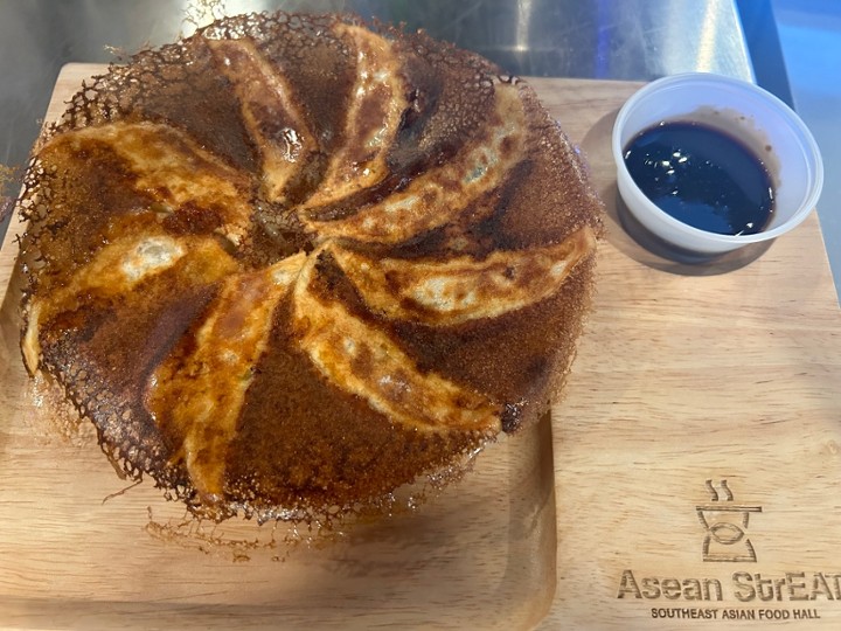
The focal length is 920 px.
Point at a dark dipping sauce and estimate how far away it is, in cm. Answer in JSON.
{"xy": [702, 178], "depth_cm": 31.2}
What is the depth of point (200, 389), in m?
0.263
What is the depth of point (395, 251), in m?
0.284
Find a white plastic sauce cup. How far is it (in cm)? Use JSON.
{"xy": [743, 126], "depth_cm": 31.8}
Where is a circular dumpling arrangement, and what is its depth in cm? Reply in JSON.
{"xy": [305, 262], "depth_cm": 27.7}
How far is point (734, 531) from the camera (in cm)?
28.1
